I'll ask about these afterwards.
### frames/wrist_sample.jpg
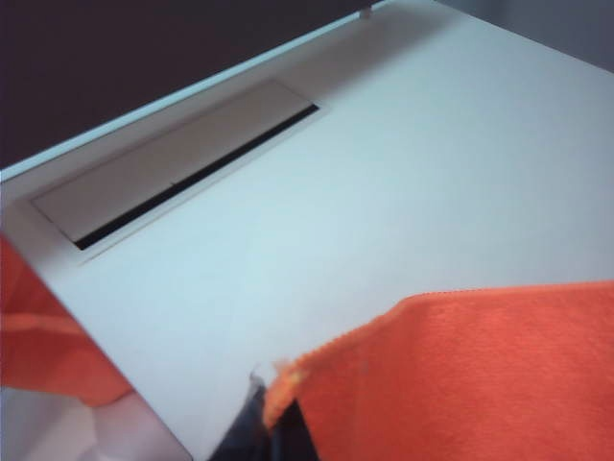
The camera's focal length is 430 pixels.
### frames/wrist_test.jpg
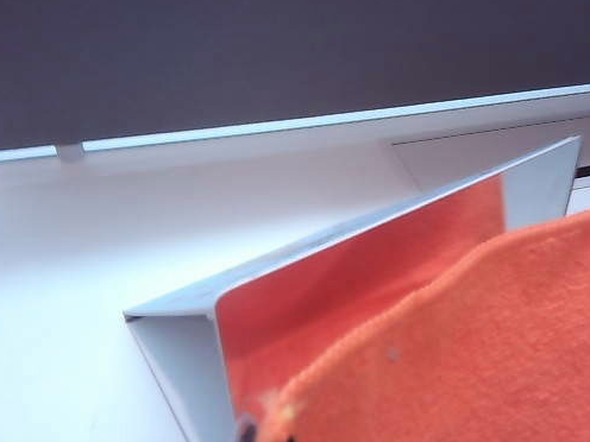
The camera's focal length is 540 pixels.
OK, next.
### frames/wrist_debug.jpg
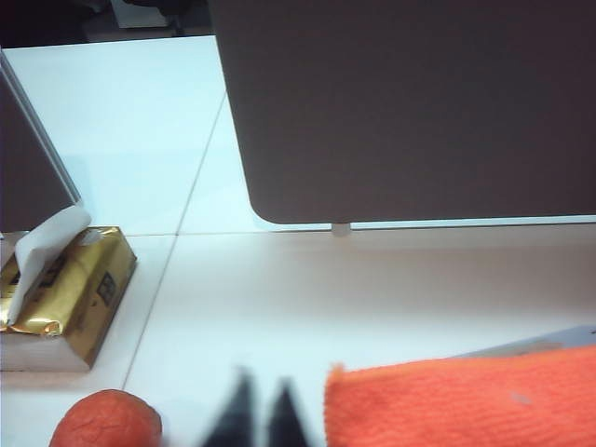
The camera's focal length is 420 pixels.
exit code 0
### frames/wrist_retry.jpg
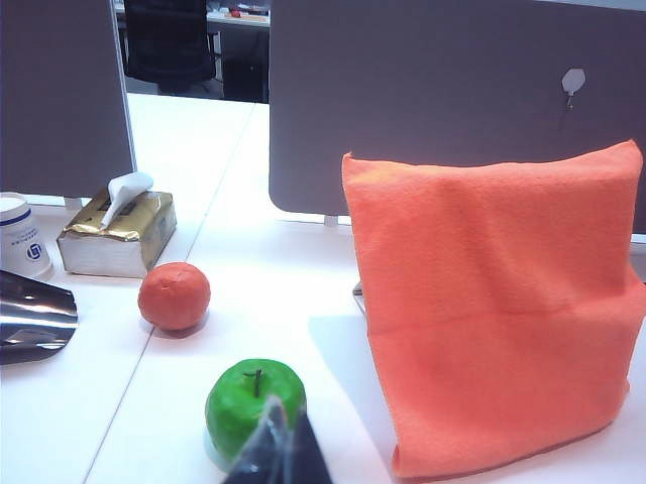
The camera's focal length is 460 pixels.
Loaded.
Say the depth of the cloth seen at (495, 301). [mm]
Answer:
382 millimeters or so.
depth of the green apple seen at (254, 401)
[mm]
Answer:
It's roughly 349 millimeters from the lens.
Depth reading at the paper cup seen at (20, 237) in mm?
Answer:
The camera is 520 millimeters from the paper cup seen at (20, 237).
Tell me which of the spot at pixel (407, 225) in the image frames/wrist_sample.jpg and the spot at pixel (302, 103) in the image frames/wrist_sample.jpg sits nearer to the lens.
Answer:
That would be the spot at pixel (407, 225) in the image frames/wrist_sample.jpg.
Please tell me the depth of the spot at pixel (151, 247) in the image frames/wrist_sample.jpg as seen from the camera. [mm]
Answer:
Its depth is about 431 millimeters.
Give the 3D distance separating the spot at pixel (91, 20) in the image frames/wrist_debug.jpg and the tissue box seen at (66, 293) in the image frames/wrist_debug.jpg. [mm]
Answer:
My estimate is 3315 millimeters.
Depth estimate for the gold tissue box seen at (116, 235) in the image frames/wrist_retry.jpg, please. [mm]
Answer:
550 millimeters, roughly.
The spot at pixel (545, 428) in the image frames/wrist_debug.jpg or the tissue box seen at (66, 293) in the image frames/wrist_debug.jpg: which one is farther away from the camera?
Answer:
The tissue box seen at (66, 293) in the image frames/wrist_debug.jpg, it's more distant.
